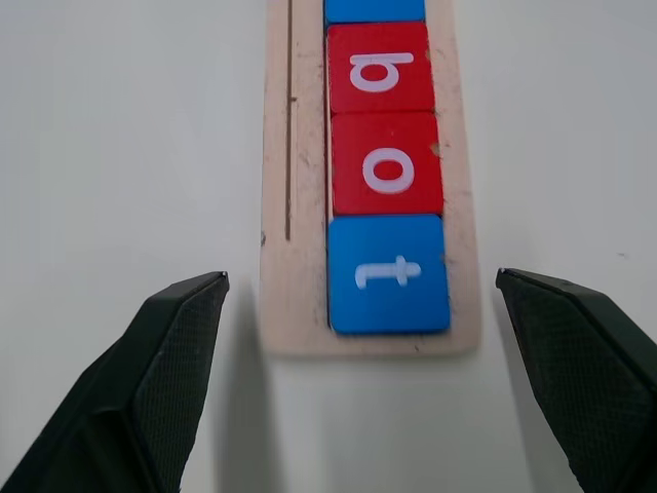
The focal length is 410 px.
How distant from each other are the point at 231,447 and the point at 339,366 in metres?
0.039

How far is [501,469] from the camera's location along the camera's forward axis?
0.105 metres

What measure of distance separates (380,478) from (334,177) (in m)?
0.083

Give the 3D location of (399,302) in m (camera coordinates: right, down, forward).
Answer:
(0.020, 0.014, 0.103)

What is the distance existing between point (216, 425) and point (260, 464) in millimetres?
17

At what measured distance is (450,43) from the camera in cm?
12.9

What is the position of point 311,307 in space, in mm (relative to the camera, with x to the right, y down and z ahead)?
(-3, 17, 110)

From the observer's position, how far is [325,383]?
0.373 ft

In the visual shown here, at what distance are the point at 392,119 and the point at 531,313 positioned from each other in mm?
64

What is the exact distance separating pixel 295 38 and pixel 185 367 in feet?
0.349

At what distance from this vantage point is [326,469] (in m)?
0.111

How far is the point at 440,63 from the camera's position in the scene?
0.127 metres

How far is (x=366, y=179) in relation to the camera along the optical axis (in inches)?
4.41

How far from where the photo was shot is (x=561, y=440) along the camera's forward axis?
7.7cm

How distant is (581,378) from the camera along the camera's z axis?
0.232 ft

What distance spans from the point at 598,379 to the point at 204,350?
7.4cm

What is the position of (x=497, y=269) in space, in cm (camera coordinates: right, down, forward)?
(5.0, 0.7, 11.7)

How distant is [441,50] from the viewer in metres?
0.128
